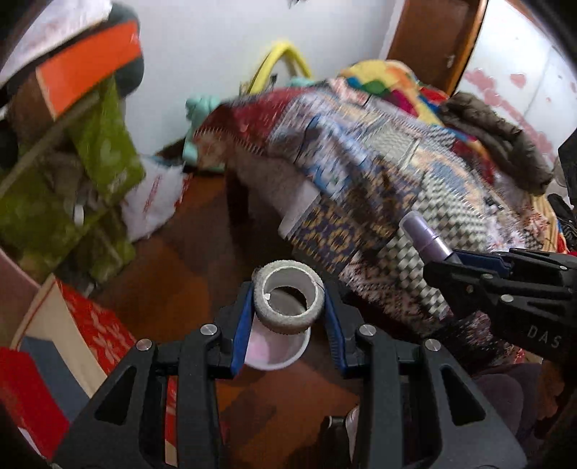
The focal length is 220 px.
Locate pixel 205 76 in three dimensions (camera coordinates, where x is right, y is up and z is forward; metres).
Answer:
(-0.404, 0.759, 0.825)

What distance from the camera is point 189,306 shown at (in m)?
0.630

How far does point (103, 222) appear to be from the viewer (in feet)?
1.627

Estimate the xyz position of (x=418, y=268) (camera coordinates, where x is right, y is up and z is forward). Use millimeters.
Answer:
(237, -67, 354)

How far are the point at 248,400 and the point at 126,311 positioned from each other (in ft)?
1.600

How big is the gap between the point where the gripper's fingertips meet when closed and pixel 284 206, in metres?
0.305

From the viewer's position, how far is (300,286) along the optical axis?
120mm

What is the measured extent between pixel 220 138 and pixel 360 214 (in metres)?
0.362

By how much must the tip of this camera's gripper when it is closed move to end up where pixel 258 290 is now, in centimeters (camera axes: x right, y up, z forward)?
(-1.5, 0.6, -2.3)

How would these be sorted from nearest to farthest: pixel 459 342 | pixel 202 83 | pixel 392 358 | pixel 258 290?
1. pixel 392 358
2. pixel 258 290
3. pixel 459 342
4. pixel 202 83

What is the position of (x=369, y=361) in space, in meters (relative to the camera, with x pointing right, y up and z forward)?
(0.028, -0.045, 0.064)

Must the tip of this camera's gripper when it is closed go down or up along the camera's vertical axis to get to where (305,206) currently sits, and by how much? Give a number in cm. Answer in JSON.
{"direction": "up", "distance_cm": 8.0}

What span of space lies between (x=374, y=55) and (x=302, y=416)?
3.302m

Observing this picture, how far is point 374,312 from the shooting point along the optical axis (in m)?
0.692

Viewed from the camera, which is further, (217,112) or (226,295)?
(226,295)

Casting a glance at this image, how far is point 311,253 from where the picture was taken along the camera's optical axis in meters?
0.413

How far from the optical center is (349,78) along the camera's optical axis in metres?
0.720

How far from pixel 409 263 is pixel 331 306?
0.329 meters

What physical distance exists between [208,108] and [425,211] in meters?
0.823

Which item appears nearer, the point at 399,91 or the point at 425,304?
the point at 425,304

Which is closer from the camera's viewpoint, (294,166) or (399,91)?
(294,166)

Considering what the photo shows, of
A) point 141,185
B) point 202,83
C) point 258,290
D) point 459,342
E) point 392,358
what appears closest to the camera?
point 392,358

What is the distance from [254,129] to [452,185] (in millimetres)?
463

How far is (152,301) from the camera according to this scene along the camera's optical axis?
609mm

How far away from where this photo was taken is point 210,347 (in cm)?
7.0

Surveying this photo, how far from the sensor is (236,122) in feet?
1.390

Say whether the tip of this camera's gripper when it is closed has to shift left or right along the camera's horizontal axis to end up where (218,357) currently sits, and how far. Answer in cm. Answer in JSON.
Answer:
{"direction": "left", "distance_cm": 2.5}
